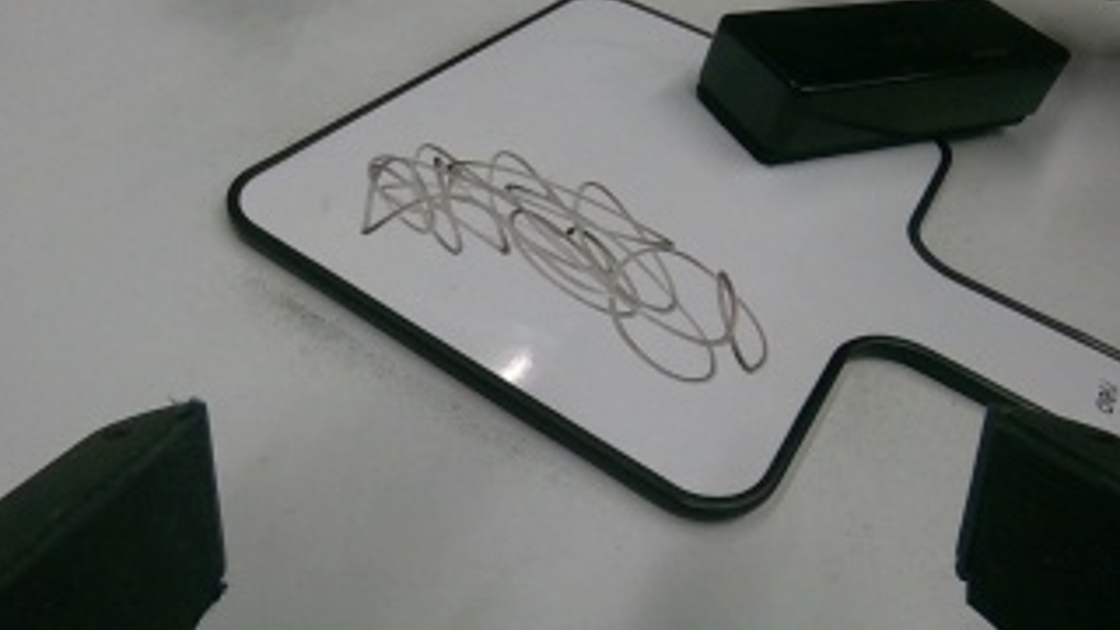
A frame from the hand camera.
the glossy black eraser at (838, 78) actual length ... 130 millimetres.
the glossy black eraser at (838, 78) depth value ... 233 millimetres.
